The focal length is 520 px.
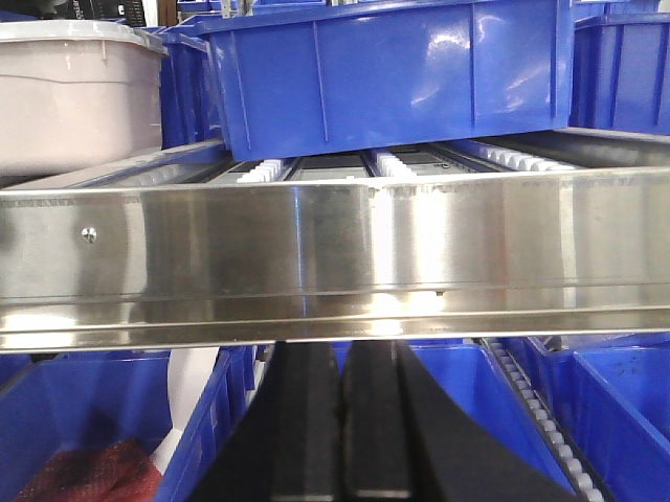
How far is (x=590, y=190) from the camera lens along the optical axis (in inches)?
11.38

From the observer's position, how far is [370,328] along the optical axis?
316 mm

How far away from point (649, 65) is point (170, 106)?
0.66 m

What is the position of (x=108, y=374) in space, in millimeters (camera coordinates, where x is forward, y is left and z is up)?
(1058, 457, -286)

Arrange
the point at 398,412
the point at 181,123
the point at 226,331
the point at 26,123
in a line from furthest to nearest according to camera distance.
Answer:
the point at 181,123 → the point at 26,123 → the point at 226,331 → the point at 398,412

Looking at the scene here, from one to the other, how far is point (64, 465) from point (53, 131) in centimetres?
78.2

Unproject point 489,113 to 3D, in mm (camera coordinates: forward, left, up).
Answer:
(650, -192, 150)

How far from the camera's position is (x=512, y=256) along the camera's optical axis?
0.30 m

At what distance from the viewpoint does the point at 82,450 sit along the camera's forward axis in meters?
1.09

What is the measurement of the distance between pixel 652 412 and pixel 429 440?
3.417ft

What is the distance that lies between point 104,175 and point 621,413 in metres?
0.74

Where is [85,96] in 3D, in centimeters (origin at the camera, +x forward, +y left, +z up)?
(56.2, 26.8, 14.7)

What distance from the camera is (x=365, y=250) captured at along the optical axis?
30.1cm

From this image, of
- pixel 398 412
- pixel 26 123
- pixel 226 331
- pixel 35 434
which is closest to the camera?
pixel 398 412

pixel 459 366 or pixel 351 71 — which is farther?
pixel 459 366

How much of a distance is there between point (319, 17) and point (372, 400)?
0.60 m

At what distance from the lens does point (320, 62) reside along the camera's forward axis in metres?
0.64

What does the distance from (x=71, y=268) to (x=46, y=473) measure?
36.62 inches

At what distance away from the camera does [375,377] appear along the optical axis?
3.83 inches

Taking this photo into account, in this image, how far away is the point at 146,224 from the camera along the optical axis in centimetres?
30.0

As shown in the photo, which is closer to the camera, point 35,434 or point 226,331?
point 226,331

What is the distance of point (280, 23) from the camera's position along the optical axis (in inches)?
24.48

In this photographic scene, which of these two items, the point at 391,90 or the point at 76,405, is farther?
the point at 76,405
